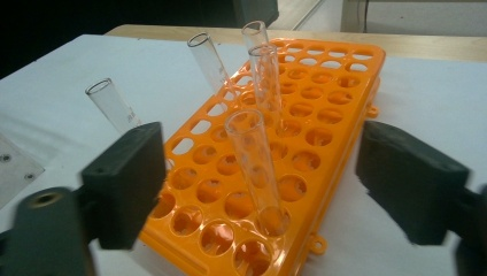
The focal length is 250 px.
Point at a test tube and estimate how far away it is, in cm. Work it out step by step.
Pixel: (244, 123)
Endpoints: (244, 176), (272, 169)
Span in the image = √((272 - 244)² + (176 - 169)²) = 29 px
Actual span ≈ 1.3 cm
Distance from the camera = focal length × actual span / span in the image = 250 × 1.3 / 29 = 11.2 cm
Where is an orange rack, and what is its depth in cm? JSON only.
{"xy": [200, 230], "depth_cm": 13.9}
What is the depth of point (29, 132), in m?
0.33
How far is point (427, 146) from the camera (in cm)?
7.3
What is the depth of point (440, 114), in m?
0.23
